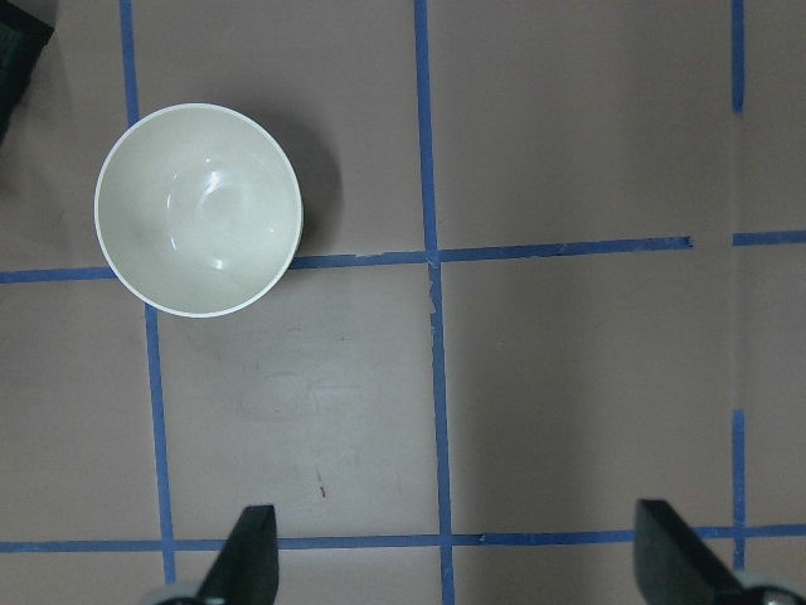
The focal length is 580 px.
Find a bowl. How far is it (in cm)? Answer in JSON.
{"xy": [199, 208], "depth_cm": 47.6}
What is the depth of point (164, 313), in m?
0.490
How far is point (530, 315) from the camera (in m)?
0.472
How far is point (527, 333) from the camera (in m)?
0.474
